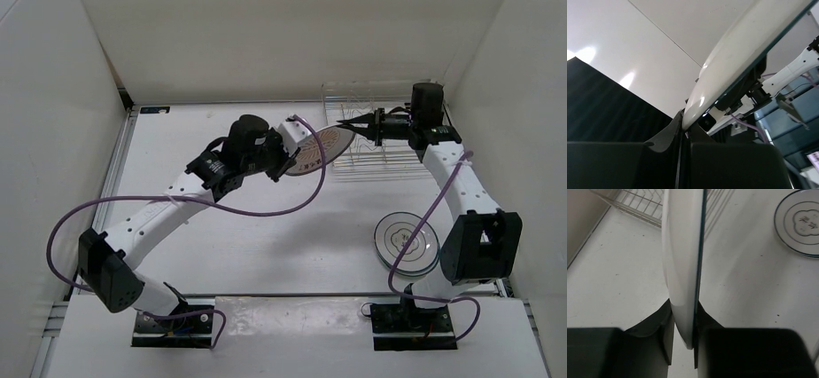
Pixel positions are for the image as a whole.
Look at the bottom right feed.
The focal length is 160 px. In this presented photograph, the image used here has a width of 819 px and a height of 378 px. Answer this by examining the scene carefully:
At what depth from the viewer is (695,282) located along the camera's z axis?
8.8 cm

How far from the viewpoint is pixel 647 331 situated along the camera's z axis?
73 mm

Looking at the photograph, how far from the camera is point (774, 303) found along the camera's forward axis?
0.37 meters

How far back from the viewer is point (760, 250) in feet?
1.31

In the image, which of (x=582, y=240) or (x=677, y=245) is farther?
(x=582, y=240)

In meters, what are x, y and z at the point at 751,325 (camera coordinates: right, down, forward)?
(0.148, 0.098, 0.371)

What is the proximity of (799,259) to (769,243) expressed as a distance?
0.08 metres

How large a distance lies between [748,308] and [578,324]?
19.17 inches

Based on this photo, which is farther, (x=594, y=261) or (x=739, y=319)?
(x=594, y=261)

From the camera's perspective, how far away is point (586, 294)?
18.52 inches

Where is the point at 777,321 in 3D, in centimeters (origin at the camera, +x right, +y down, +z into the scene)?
(20.6, 8.7, 36.3)

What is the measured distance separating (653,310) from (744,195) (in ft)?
1.37

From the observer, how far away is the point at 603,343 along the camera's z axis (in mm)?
36

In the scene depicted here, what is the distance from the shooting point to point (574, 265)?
501 mm

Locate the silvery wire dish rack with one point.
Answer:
[637,202]

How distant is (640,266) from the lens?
45.6 centimetres

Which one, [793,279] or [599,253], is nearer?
[793,279]

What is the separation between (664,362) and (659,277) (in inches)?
14.04
